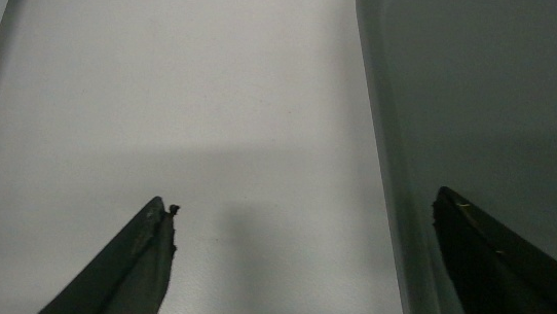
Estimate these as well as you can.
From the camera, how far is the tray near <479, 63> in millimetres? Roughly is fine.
About 129 millimetres.
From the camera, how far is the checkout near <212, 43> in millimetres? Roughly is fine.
About 164 millimetres.
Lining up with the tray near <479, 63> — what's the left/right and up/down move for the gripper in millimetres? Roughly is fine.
Shift 61 millimetres to the right and 18 millimetres up.
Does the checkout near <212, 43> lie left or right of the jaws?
From what I can see, left.
